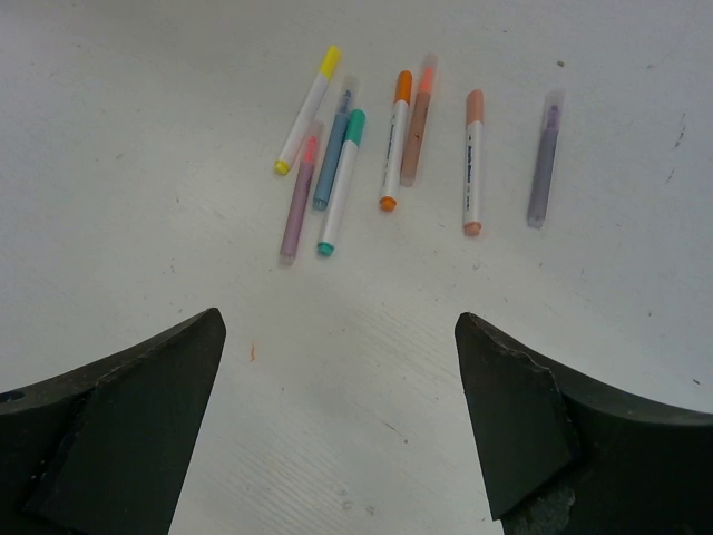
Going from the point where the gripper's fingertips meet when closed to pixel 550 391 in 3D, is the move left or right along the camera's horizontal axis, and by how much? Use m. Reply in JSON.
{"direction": "right", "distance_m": 0.043}

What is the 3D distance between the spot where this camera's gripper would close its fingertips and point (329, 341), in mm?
162

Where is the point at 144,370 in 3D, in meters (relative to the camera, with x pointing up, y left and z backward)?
(-0.021, 0.047, -0.096)

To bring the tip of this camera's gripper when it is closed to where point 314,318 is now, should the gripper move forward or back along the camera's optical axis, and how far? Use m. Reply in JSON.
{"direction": "forward", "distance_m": 0.163}

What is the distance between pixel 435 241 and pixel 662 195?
7.01 inches

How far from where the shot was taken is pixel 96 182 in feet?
1.146

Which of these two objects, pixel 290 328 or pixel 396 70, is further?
pixel 396 70

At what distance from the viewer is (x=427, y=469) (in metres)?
0.283

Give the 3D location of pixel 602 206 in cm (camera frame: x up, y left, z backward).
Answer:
(5.1, -18.6, -32.8)

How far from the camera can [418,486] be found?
0.919 feet

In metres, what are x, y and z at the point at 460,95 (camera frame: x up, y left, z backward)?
(0.148, -0.086, -0.358)

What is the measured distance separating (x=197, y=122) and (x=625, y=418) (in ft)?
1.229

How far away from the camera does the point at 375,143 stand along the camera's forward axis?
34.9 cm

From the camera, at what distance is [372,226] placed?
0.330m

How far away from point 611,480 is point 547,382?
2.7 centimetres

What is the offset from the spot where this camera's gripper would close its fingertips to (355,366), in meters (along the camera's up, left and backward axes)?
(-0.047, -0.006, -0.153)

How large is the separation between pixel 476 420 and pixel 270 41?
1.217ft

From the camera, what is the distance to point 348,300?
31.5 cm

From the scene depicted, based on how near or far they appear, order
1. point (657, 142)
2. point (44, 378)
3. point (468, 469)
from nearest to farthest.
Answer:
point (468, 469)
point (44, 378)
point (657, 142)

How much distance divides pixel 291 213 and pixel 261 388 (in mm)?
129

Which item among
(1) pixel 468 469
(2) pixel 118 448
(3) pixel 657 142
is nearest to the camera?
(2) pixel 118 448

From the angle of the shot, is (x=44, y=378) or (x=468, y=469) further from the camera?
(x=44, y=378)

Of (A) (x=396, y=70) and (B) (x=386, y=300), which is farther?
(A) (x=396, y=70)

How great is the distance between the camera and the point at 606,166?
1.105ft

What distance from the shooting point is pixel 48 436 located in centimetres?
6.7

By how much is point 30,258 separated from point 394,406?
0.298 m

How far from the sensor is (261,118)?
1.180 ft
